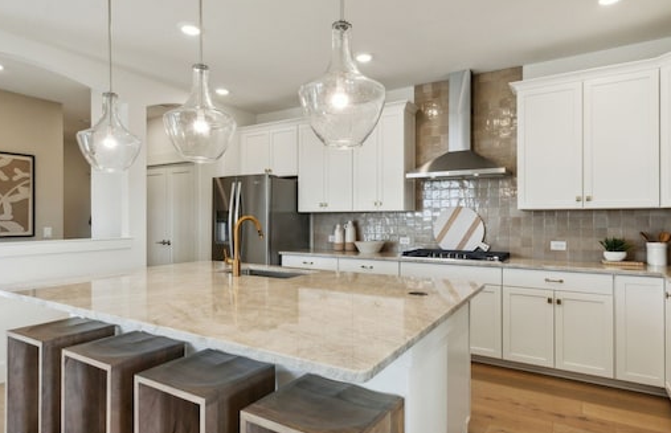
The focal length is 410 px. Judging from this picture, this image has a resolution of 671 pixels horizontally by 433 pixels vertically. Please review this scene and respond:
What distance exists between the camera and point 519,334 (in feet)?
10.3

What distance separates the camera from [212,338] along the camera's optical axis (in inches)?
48.2

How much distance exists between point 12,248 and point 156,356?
2.12m

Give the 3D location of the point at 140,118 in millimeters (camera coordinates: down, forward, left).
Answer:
(-939, 3921, 1862)

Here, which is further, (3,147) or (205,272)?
(3,147)

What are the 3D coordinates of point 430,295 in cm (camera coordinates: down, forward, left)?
(37, 186, -44)

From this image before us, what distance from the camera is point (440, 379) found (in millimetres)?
1656

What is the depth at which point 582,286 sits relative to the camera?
290cm

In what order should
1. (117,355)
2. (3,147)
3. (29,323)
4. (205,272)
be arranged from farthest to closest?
1. (3,147)
2. (29,323)
3. (205,272)
4. (117,355)

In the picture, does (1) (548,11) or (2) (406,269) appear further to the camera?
(2) (406,269)

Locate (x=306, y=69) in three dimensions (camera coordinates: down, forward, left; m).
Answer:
(-1.38, 3.82, 0.27)

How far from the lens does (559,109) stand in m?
3.23

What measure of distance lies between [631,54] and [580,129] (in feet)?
2.45

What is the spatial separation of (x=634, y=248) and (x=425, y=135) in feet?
6.84

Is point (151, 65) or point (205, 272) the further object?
point (151, 65)

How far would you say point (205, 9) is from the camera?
8.96ft

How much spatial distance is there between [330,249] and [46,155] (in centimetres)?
358

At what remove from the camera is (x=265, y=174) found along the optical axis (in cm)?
450

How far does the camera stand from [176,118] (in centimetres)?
233

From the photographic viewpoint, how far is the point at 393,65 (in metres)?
3.69

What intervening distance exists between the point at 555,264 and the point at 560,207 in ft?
1.52

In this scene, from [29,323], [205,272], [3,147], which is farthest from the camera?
[3,147]

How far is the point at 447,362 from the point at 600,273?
172 cm
